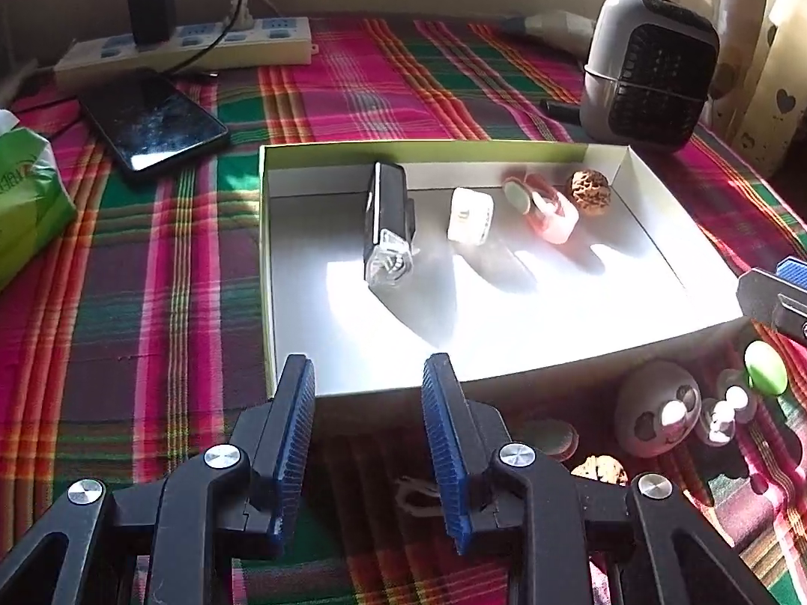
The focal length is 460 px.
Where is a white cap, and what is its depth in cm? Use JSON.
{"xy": [470, 213], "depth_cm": 22.8}
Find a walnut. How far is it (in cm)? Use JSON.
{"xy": [590, 188], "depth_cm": 25.5}
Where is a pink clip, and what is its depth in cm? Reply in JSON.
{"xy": [545, 210], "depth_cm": 24.6}
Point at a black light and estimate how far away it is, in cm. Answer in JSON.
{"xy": [387, 222], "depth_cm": 21.2}
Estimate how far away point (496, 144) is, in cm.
26.0
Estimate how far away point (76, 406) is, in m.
0.162
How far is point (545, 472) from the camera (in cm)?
7.3
